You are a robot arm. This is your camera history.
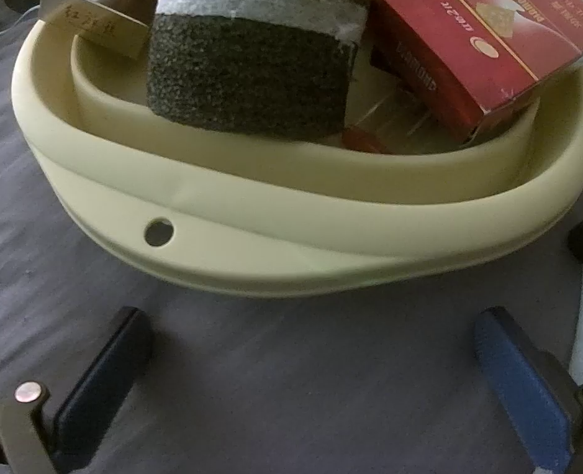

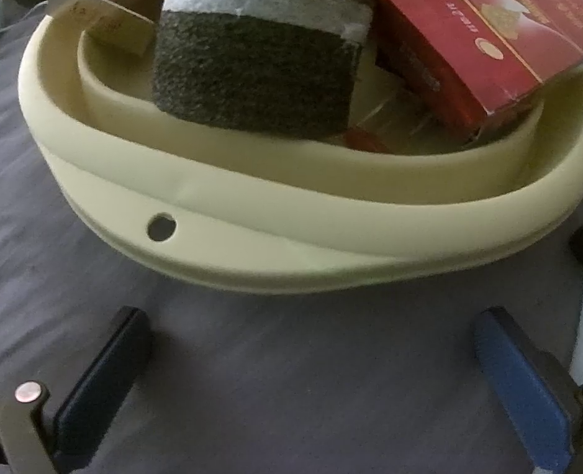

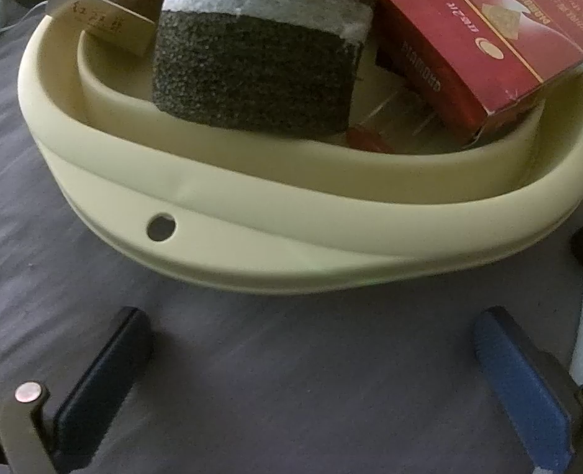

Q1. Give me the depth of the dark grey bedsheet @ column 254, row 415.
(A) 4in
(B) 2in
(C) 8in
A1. A

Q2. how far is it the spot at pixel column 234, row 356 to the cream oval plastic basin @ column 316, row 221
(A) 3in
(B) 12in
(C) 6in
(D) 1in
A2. A

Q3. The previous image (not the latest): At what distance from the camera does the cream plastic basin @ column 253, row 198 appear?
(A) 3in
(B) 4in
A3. A

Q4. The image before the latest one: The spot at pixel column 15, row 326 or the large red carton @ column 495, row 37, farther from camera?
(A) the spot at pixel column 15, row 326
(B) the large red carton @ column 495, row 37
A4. A

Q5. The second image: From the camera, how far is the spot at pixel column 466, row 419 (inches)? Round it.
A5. 4in

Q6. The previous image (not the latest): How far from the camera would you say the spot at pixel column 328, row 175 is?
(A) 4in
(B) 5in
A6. A

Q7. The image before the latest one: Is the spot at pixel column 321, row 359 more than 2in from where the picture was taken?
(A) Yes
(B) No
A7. A

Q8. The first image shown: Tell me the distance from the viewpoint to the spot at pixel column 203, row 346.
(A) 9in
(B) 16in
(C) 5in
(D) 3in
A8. C

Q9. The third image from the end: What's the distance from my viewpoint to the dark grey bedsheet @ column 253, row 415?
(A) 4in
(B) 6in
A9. A

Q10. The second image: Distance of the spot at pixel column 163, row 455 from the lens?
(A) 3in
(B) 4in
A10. B

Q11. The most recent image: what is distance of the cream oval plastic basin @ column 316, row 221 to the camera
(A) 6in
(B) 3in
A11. B

